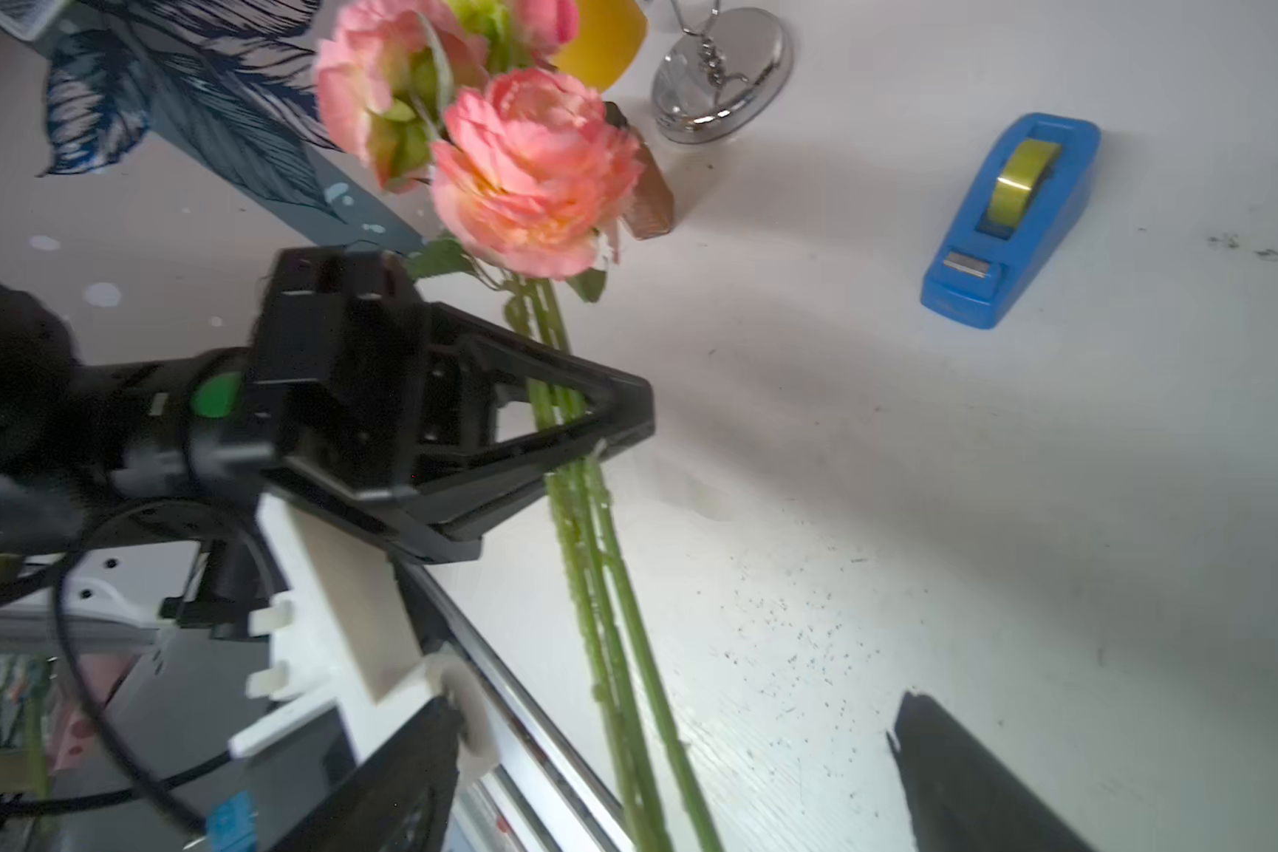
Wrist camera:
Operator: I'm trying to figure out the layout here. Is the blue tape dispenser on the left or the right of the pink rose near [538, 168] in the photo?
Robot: right
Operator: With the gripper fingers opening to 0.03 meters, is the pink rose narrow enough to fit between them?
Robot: no
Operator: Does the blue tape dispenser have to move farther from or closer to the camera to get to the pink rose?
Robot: closer
